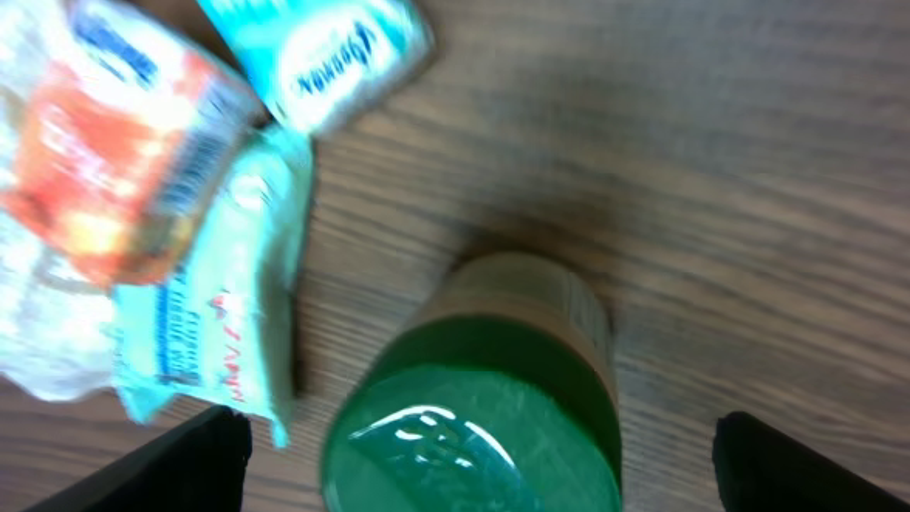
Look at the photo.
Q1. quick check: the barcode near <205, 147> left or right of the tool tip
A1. left

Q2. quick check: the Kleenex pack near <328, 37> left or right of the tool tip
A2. left

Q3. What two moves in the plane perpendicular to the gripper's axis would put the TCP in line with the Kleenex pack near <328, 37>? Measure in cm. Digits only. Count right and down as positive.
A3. (-5, -7)

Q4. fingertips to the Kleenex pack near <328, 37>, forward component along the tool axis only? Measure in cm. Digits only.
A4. 8

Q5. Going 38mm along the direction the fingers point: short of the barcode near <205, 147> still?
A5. Yes

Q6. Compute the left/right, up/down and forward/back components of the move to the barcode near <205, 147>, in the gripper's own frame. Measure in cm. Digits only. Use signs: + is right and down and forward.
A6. (-9, -4, 8)

